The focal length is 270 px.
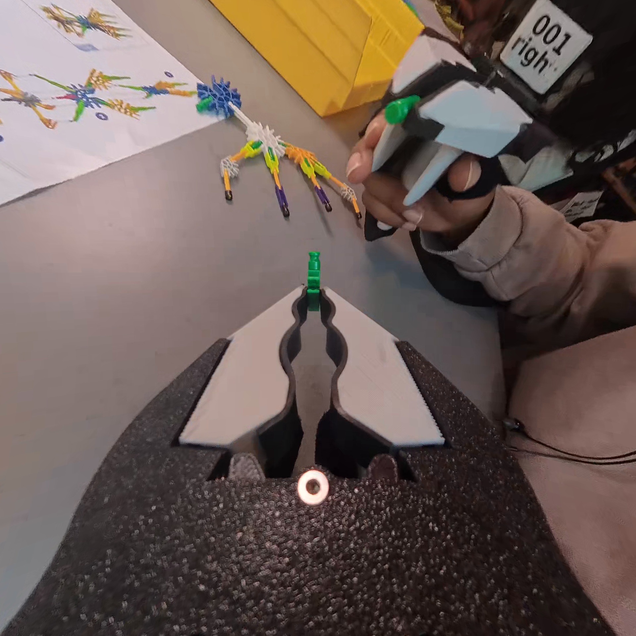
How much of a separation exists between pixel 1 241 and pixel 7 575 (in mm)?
138

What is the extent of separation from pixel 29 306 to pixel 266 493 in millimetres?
149

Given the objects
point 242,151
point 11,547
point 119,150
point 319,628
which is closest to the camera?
point 319,628

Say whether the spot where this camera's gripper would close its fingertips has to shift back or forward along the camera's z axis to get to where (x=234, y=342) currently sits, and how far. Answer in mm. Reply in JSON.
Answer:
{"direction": "back", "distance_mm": 57}

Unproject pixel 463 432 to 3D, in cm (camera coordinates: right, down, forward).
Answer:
(3.6, 2.9, 6.6)

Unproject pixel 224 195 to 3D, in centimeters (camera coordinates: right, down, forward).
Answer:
(-7.3, -9.6, 20.9)

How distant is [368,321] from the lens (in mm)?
107

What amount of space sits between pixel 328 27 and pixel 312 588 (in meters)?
0.406

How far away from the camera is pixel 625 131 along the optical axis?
73.1 cm

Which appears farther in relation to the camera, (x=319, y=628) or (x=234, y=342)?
(x=234, y=342)

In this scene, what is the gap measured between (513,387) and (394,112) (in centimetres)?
30.6

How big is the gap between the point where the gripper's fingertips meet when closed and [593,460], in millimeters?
241

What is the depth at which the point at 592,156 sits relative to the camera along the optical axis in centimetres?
79.1

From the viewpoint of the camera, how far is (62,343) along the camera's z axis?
0.124 metres

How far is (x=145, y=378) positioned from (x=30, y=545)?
0.218 feet

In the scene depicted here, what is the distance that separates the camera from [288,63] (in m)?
0.313

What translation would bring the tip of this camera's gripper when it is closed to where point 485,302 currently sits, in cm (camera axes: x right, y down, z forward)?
(20.6, -0.5, 17.7)

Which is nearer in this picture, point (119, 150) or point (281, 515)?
point (281, 515)

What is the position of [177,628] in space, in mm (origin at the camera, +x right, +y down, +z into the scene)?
(-19, 43, 37)

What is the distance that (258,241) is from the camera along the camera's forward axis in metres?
0.207

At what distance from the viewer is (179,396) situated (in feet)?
0.246

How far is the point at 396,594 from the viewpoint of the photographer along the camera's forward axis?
0.040 metres

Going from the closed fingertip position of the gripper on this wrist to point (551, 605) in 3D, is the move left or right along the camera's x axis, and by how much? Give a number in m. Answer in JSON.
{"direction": "right", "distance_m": 0.034}

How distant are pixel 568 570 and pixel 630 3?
0.248m

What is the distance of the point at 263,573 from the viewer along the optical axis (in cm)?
4.2

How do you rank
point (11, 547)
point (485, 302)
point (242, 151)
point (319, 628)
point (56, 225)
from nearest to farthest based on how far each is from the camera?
point (319, 628) → point (11, 547) → point (56, 225) → point (242, 151) → point (485, 302)

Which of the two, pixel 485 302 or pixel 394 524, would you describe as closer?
pixel 394 524
